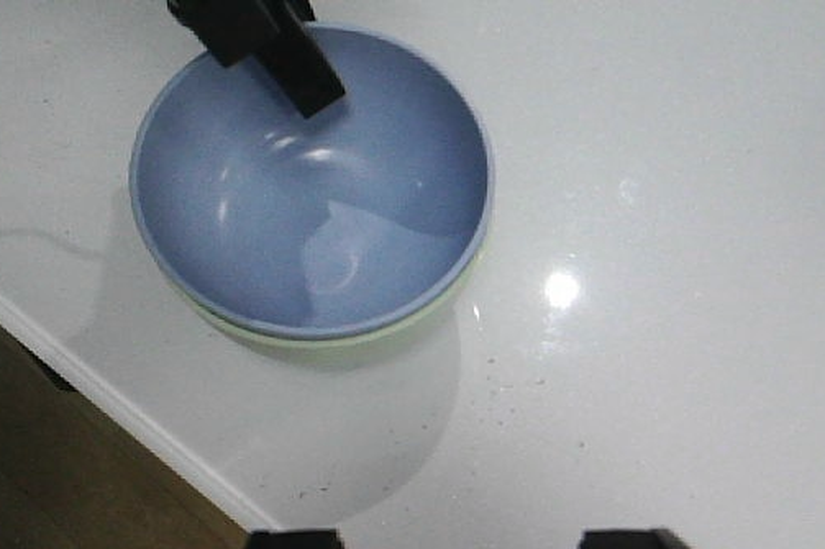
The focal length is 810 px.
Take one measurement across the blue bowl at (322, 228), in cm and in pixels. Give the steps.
Physical size ≈ 13.3 cm
Edge pixels: (141, 234), (488, 140)
Apparent size = √((488 - 141)² + (234 - 140)²) = 360 px
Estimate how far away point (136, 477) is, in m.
1.198
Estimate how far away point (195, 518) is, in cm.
117.0
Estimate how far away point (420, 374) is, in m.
0.347
